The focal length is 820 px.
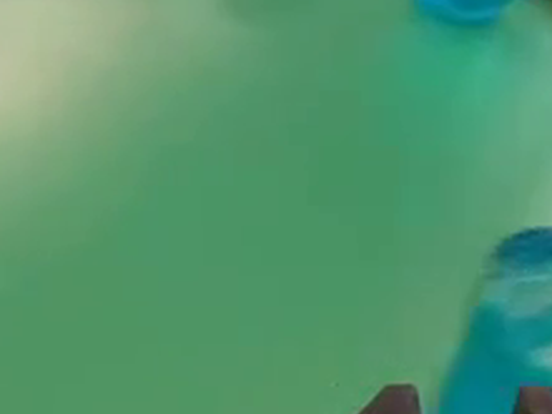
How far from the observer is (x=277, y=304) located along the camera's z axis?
0.993 feet

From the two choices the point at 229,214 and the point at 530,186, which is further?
the point at 530,186

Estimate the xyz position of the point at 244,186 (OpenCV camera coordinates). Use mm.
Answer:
(-13, -8, 358)

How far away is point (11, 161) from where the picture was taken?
0.34 m

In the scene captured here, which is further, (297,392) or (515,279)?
(297,392)

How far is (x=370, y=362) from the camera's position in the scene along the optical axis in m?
0.29

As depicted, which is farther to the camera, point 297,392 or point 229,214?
point 229,214

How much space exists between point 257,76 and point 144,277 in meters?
0.17

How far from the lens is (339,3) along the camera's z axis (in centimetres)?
54.8

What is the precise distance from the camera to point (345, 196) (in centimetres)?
37.0

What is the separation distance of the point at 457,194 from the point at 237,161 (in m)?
0.11

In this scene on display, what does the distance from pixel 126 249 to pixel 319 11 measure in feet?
0.89

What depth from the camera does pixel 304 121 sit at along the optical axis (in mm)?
414

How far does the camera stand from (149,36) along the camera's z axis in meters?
0.45

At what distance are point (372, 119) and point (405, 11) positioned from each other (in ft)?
0.53

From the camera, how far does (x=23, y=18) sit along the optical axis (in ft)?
1.42

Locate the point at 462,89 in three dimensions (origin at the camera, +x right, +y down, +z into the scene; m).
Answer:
(0.114, -0.071, 0.491)

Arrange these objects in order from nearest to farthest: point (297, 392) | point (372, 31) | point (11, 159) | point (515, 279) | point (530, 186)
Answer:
point (515, 279) → point (297, 392) → point (11, 159) → point (530, 186) → point (372, 31)

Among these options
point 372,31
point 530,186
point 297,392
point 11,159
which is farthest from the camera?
point 372,31

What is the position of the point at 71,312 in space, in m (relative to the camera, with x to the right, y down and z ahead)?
(-0.068, 0.036, 0.278)

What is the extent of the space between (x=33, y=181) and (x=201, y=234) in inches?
2.67

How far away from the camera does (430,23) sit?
560 mm

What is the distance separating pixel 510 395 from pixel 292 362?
97 mm
